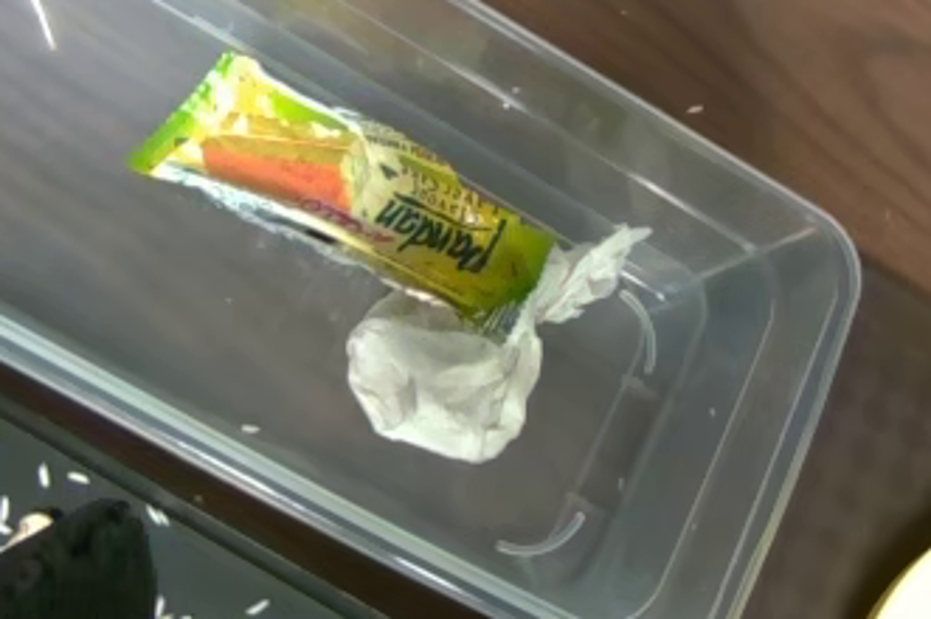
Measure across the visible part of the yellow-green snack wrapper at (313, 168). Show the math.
True size ≈ 13.4 cm
Edge pixels: (180, 107), (540, 274)
Size in pixels = √((540 − 180)² + (274 − 107)²) = 397 px
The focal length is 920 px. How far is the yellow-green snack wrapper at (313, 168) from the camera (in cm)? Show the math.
Distance = focal length × true size ÷ size in pixels = 920 × 13.4 ÷ 397 = 31.1 cm
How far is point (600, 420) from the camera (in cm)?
32.5
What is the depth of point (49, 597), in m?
0.08
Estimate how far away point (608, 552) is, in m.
0.30
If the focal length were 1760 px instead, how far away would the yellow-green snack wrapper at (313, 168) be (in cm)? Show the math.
Distance = focal length × true size ÷ size in pixels = 1760 × 13.4 ÷ 397 = 59.4 cm
